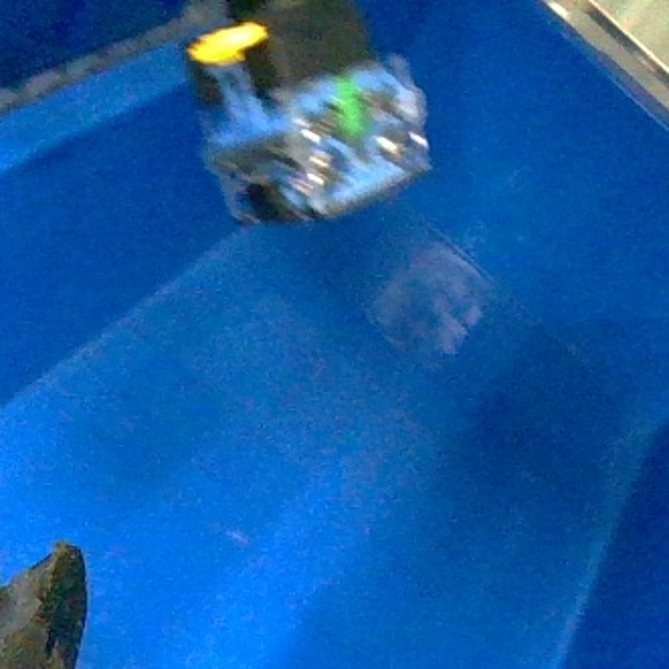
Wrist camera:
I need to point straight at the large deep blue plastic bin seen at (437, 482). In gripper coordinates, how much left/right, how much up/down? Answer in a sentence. Shift 3.5 centimetres right and 22.2 centimetres down.
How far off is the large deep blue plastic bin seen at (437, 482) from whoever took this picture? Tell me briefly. About 49.5 centimetres from the camera.
